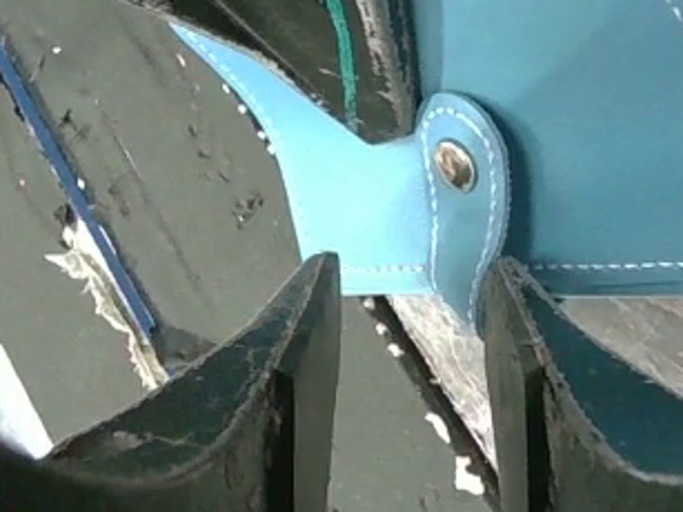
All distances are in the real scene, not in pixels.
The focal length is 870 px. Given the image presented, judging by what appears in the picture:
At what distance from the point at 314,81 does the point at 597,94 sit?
5.0 cm

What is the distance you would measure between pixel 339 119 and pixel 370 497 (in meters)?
0.091

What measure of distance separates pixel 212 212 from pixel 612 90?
11.8 cm

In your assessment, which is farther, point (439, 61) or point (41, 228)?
point (41, 228)

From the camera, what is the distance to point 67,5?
230 mm

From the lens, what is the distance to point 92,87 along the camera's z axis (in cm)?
23.0

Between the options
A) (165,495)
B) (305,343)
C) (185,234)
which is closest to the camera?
(165,495)

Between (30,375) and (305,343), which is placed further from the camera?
(30,375)

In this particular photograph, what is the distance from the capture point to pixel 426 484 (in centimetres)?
19.3

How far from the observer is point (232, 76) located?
0.547 feet

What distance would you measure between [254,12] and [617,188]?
0.210 feet

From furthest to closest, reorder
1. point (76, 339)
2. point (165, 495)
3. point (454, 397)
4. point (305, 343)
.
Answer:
point (76, 339) → point (454, 397) → point (305, 343) → point (165, 495)

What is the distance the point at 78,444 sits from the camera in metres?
0.080

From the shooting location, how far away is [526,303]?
0.117 meters

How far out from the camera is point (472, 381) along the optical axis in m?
0.183

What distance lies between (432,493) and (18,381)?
133 mm

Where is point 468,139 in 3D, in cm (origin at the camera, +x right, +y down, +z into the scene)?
(2.1, -1.9, 14.3)

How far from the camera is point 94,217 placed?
237 millimetres

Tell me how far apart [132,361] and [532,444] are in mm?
158

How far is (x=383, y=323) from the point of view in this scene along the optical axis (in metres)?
0.193

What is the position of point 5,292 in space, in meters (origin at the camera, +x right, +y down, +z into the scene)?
(-0.095, 0.010, 0.260)

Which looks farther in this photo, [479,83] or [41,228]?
[41,228]

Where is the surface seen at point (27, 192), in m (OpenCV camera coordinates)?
(-0.086, -0.018, 0.247)
